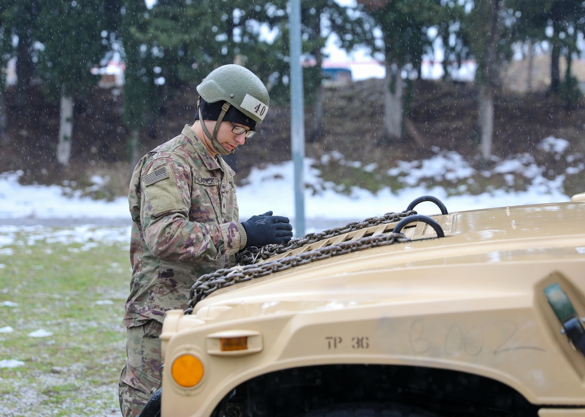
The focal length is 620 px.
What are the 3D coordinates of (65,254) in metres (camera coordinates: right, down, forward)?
(-3.72, 0.75, 10.17)

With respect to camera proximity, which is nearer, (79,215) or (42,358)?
(42,358)

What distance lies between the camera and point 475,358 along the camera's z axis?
1.66 m

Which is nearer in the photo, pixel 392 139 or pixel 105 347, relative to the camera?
pixel 105 347

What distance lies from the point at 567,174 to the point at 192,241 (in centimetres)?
1686

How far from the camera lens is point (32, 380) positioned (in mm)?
4781

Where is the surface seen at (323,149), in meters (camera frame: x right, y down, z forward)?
(1.01, -1.91, 19.94)

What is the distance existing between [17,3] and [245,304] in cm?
2127

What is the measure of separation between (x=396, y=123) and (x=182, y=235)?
18.2 meters

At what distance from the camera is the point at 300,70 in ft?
25.7

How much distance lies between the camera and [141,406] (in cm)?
276

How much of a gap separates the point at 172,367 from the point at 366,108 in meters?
20.4

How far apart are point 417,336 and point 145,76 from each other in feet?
62.3

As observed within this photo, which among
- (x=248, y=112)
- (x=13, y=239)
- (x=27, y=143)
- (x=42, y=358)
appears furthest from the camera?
(x=27, y=143)

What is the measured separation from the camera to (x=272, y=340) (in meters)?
1.76

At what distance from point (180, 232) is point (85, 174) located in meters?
18.2

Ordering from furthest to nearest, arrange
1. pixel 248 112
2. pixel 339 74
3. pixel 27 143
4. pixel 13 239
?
pixel 339 74 → pixel 27 143 → pixel 13 239 → pixel 248 112

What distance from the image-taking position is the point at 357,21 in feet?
60.4

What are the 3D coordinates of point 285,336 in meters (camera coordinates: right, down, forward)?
(-0.02, 0.36, 1.74)

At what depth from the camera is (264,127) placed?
835 inches

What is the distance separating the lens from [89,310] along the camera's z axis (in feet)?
22.5

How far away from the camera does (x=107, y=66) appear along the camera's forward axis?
2072cm

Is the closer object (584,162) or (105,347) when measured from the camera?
(105,347)
